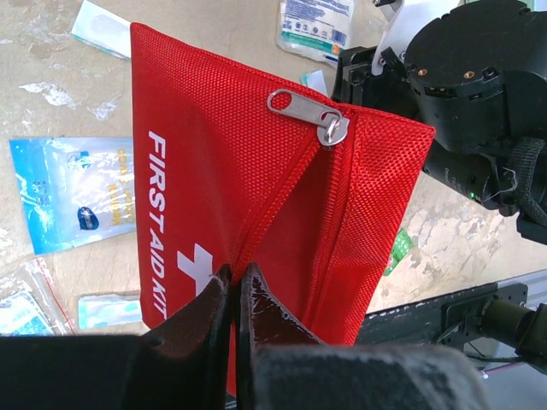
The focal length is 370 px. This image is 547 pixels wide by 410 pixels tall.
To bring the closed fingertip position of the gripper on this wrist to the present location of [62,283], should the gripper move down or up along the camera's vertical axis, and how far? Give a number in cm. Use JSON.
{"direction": "down", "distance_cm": 4.2}

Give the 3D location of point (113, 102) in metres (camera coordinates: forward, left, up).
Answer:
(0.310, 0.138, 0.088)

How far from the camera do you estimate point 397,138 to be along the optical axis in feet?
0.36

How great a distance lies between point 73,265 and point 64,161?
9.1 centimetres

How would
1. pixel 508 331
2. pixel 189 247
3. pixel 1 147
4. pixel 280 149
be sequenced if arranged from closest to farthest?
pixel 280 149 < pixel 189 247 < pixel 1 147 < pixel 508 331

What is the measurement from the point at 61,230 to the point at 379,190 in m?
0.28

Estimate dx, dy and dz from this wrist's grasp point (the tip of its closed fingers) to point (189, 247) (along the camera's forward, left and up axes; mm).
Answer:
(18, 26, 7)

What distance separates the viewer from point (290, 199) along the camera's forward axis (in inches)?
4.98

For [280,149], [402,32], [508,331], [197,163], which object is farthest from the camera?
[508,331]

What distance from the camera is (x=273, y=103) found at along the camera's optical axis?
0.12 meters

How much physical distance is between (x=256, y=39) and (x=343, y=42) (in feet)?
0.32

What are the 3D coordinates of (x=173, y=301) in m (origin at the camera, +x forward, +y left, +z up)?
(0.192, 0.053, -0.051)

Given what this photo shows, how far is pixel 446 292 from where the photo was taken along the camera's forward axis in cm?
55.4

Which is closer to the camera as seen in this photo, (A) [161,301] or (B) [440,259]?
(A) [161,301]

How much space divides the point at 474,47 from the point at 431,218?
1.234 ft

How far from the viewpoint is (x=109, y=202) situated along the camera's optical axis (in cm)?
30.7

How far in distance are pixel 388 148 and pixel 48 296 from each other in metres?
0.31

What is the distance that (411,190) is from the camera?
0.12 metres

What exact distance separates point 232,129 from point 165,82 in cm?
4.1

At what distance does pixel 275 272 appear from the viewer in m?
0.14

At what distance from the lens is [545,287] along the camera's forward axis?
2.208ft

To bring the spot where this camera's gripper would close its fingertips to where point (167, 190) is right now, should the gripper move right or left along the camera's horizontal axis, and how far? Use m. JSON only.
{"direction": "left", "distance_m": 0.035}

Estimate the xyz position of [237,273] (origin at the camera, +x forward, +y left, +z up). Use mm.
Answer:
(124, 12, -23)

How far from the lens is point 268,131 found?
4.71 inches

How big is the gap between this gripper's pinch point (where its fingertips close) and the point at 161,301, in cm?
8.0

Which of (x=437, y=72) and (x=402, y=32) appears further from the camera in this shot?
(x=402, y=32)

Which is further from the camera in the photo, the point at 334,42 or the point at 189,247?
the point at 334,42
